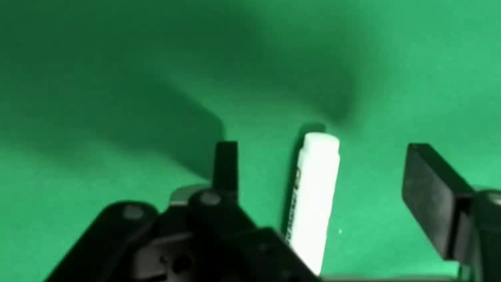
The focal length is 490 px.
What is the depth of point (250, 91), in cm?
18.3
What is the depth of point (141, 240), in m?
0.107
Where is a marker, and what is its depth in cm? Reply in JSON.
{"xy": [318, 159], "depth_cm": 19.4}
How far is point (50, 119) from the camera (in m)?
0.160
